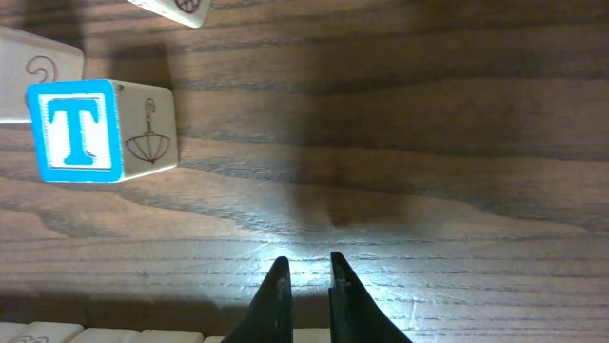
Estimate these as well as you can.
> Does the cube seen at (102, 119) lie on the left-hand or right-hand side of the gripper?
Left, judging by the image.
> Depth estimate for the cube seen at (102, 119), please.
Looks like 0.090 m.
